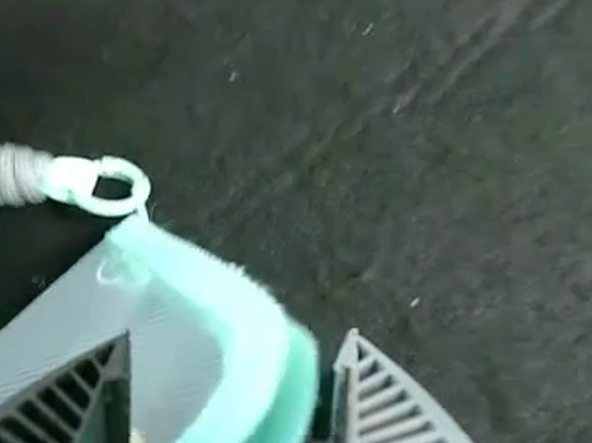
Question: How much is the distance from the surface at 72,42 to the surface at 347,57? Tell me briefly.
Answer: The surface at 72,42 and the surface at 347,57 are 8.4 cm apart.

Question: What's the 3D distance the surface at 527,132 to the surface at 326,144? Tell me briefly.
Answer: The surface at 326,144 lies at a distance from the surface at 527,132 of about 6.0 cm.

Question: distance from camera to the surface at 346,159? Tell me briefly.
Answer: The distance from the camera to the surface at 346,159 is 23.0 cm.

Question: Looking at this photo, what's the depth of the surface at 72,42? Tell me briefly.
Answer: The z-distance from the camera to the surface at 72,42 is 22.5 cm.

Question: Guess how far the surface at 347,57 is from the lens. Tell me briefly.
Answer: The estimated depth of the surface at 347,57 from the camera is 23.5 cm.

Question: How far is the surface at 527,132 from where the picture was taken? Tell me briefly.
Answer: In this image, the depth of the surface at 527,132 is roughly 24.0 cm.

